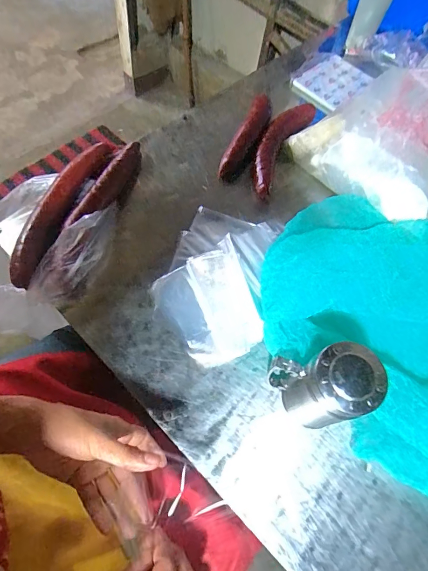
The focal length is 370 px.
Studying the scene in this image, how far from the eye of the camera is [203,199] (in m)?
0.650

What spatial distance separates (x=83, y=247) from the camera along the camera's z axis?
531mm

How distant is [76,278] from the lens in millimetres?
526

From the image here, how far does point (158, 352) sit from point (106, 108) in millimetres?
1758

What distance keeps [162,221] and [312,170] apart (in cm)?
29.1

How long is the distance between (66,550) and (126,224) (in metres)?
0.435

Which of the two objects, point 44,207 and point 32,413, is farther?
point 44,207

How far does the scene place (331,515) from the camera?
1.478ft

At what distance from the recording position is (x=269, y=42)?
57.67 inches

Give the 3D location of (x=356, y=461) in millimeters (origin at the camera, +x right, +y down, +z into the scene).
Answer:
(182, 224, 477)

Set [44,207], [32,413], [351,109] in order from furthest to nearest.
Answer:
[351,109], [44,207], [32,413]

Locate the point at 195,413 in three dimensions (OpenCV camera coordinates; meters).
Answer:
(-0.024, 0.168, 0.488)

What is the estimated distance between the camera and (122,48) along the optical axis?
2.047 m

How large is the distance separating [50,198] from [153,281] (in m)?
0.210

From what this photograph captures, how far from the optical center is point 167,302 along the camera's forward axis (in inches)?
21.86

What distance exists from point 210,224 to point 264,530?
437 millimetres

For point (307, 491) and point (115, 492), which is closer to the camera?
point (115, 492)

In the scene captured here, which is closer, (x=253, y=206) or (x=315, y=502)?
(x=315, y=502)

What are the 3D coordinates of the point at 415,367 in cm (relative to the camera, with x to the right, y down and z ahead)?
(27.1, 11.0, 50.2)

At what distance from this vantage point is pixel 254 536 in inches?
17.24

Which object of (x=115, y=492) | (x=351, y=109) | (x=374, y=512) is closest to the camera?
(x=115, y=492)

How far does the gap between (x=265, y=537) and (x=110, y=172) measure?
57.1cm

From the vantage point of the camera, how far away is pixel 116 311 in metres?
0.539
